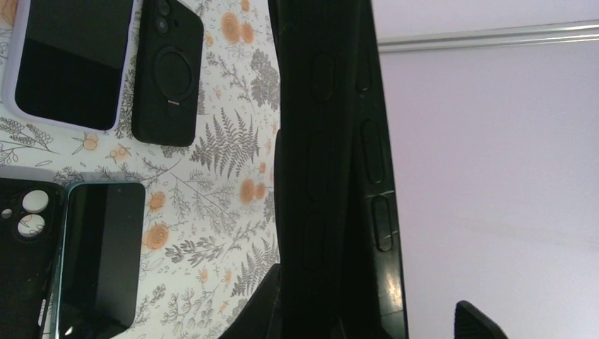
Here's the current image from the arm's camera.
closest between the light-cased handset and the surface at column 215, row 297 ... The light-cased handset
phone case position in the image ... column 332, row 169
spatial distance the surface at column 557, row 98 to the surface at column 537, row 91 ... 3.9 cm
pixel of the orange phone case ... Not in the image
